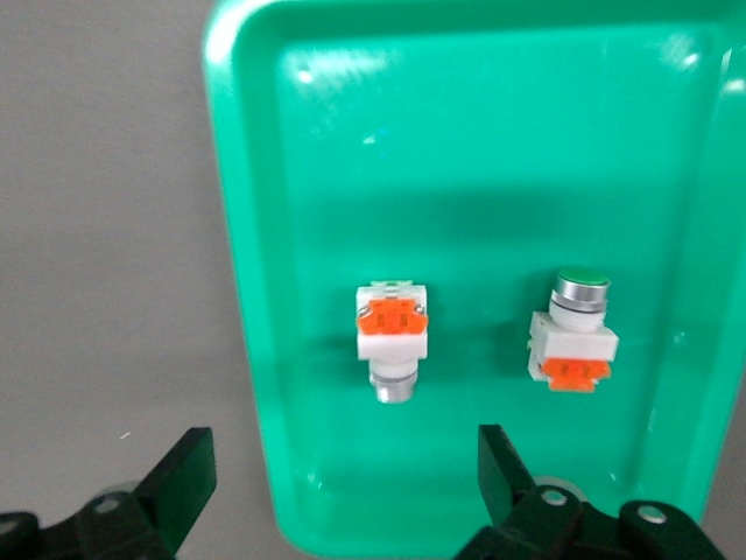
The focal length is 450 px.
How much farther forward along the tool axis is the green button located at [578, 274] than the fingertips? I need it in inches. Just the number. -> 3.3
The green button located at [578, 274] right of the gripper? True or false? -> true
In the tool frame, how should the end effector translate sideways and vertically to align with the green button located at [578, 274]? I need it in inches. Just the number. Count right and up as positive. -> 4.7, 2.4
